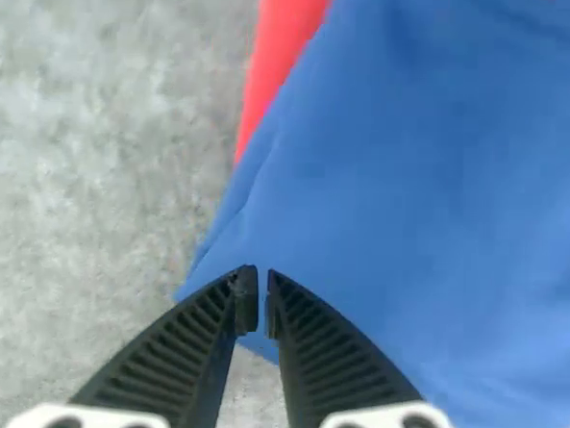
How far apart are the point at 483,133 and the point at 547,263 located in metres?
0.048

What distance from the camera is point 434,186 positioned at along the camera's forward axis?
147mm

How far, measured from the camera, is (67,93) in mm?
191

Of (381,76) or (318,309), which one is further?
(381,76)

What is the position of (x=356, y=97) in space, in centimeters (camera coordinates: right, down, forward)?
(2.3, -3.8, 14.2)

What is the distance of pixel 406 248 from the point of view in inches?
6.08

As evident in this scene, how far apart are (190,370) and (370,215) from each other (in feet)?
0.282

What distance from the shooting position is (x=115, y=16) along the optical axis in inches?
7.04

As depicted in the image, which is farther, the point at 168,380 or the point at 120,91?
the point at 120,91

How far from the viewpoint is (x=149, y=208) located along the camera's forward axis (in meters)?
0.212

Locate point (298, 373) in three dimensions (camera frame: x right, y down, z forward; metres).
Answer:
(0.003, 0.033, 0.091)

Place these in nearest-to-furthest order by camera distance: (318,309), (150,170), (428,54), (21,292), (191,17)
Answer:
(318,309) < (428,54) < (191,17) < (150,170) < (21,292)

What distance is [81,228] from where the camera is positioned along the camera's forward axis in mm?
216

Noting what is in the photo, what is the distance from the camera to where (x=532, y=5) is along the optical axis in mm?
130

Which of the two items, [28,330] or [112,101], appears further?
[28,330]

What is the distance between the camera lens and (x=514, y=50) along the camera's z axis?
133mm

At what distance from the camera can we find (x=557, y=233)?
5.50 inches

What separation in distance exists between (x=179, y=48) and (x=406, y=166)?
0.354 feet

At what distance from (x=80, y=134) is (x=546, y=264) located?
7.67 inches

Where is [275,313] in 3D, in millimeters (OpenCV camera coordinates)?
(-3, 26, 115)

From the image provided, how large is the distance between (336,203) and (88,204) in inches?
5.02

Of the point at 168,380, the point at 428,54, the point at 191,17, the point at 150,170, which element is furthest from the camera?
the point at 150,170
